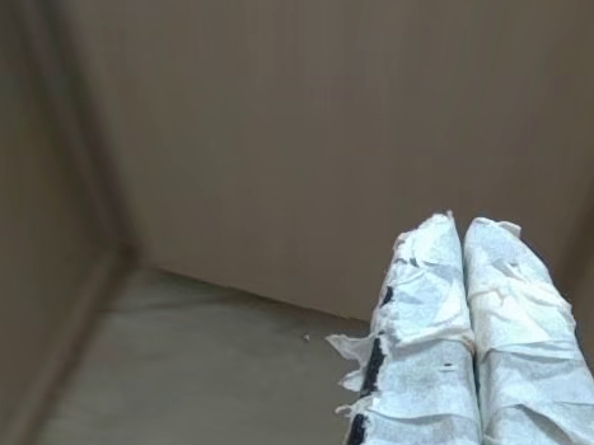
The point at x=34, y=317 — depth, in centimetres? Answer in a sentence.
=> It's 80.6 centimeters away.
What distance separates the point at x=414, y=83 from the point at x=242, y=167, in centimetres? Tell me briefly.
=> Roughly 19.8 centimeters in a straight line.
how far away is the point at x=169, y=201 from the point at x=181, y=15
Answer in centimetres. Answer in a sentence.
=> It's about 24.3 centimeters.
Which is closer to where the photo was taken from, the point at x=181, y=15 or the point at x=332, y=307? Answer in a sentence.
=> It looks like the point at x=181, y=15 is nearer.
